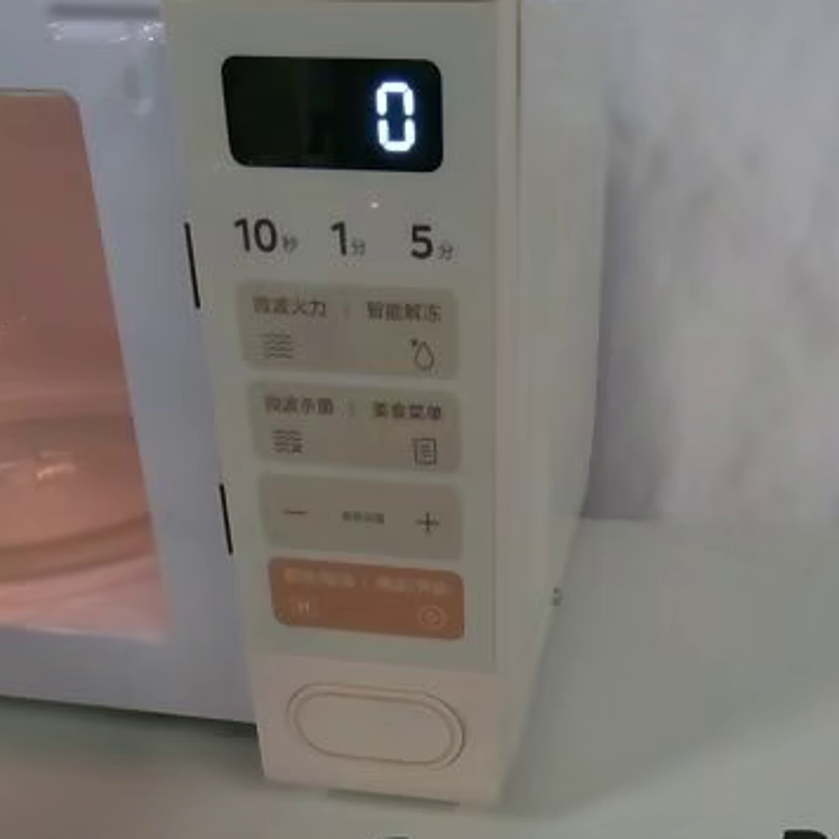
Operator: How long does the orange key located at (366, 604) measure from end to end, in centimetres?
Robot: 5.8 centimetres
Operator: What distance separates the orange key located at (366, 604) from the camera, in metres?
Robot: 0.273 metres
